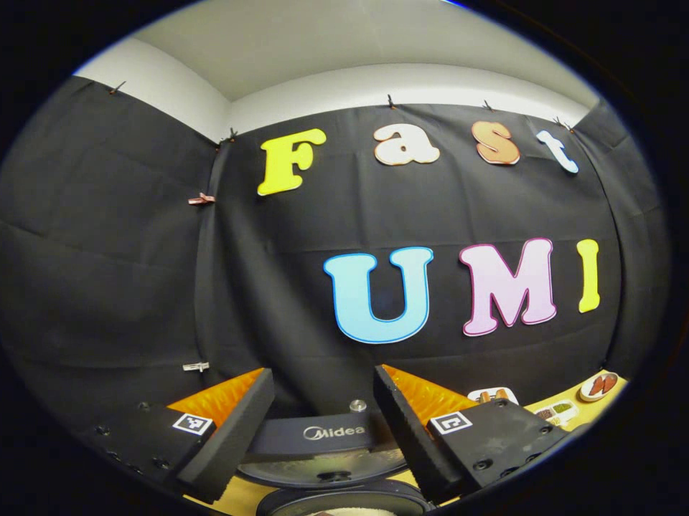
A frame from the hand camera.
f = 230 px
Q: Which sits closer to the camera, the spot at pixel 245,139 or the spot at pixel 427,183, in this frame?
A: the spot at pixel 427,183
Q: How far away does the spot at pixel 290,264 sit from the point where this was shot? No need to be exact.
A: 75 centimetres
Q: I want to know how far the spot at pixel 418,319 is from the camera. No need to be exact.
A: 62 centimetres
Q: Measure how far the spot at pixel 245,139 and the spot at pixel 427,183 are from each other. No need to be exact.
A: 93 centimetres
